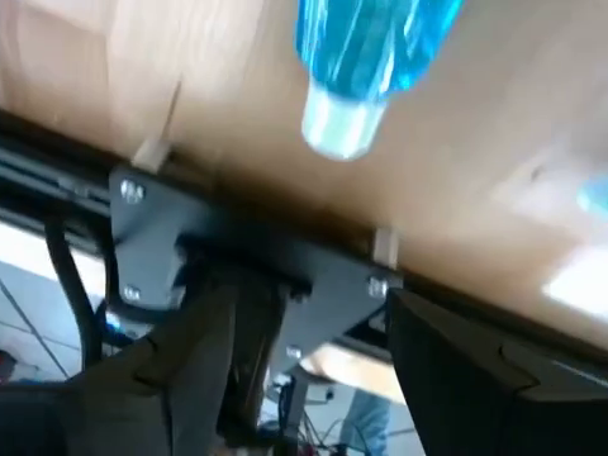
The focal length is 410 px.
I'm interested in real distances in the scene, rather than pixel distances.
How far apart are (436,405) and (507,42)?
0.091 m

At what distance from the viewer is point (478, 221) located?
6.52 inches

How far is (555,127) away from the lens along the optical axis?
0.127m

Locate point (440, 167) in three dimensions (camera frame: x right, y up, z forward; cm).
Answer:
(4.7, 2.1, 14.8)

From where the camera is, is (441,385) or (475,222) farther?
(475,222)

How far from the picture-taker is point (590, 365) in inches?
8.45

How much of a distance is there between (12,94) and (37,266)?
17.0 cm

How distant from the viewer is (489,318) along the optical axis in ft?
0.678

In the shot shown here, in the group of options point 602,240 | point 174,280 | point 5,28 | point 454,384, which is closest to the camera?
point 454,384

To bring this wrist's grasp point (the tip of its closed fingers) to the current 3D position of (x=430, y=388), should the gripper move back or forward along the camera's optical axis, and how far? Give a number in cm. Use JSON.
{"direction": "back", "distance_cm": 2.7}

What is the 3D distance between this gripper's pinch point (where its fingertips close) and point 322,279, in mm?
71

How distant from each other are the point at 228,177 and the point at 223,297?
0.087m

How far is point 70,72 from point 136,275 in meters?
0.104

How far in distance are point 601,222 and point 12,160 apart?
0.763 ft

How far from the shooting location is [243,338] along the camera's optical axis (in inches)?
5.95

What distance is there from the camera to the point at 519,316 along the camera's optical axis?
21.3 cm

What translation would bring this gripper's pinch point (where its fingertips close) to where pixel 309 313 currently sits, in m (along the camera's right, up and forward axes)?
(0.001, -0.022, 0.095)

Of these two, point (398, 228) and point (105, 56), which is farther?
point (398, 228)

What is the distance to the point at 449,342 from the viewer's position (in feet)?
0.249

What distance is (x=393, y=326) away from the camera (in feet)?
0.329

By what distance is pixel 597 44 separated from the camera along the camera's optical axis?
0.107m

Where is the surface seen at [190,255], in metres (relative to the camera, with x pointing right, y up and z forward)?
(-0.051, -0.012, 0.182)

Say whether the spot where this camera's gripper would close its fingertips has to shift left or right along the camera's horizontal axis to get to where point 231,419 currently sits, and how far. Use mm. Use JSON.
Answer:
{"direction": "left", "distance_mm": 28}

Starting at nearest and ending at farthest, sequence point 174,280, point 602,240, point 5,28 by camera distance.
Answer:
point 5,28 < point 602,240 < point 174,280

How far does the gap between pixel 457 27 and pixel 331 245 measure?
0.287ft

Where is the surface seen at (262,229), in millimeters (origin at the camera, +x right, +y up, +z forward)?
(-17, -1, 162)

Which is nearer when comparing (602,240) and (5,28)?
(5,28)
